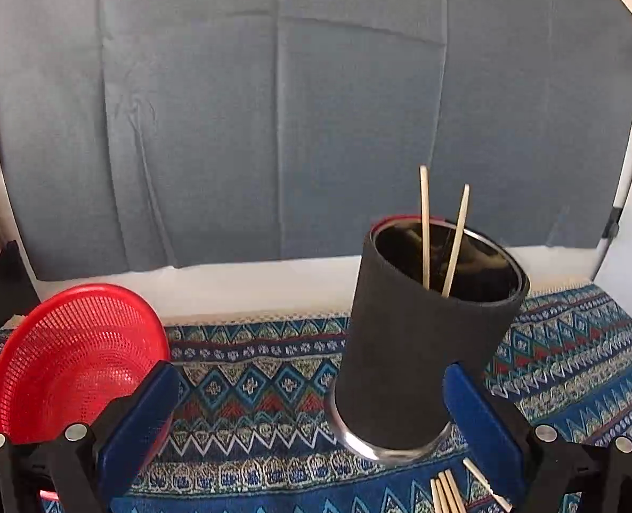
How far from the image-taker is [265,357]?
0.31 metres

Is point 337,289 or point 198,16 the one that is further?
point 337,289

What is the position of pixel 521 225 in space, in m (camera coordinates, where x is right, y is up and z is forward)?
(0.379, 0.062, 0.518)

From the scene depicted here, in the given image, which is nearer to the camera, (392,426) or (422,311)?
(422,311)

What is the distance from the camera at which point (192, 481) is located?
192 millimetres

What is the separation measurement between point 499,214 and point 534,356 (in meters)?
0.26

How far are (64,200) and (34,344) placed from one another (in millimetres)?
207

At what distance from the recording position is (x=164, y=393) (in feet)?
0.30

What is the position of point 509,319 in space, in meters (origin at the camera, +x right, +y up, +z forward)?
(0.106, -0.033, 0.155)

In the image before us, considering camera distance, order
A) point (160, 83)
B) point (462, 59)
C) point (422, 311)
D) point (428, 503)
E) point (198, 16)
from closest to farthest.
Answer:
1. point (422, 311)
2. point (428, 503)
3. point (198, 16)
4. point (160, 83)
5. point (462, 59)

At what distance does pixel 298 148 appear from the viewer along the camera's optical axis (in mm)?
370

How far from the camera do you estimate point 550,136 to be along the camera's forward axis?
425mm

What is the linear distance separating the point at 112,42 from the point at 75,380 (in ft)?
1.16

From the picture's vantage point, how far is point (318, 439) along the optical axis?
0.24m

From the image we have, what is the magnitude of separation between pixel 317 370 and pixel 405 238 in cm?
15.7

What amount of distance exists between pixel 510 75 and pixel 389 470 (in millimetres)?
508

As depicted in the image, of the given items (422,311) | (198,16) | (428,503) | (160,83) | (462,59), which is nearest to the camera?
(422,311)

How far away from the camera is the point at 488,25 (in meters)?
0.32

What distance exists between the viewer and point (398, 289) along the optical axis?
160 mm

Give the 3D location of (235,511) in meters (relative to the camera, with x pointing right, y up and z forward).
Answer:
(-0.056, -0.180, 0.176)

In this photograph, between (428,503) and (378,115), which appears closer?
(428,503)

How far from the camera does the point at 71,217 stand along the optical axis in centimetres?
34.3

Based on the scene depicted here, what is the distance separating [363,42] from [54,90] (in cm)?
36.7
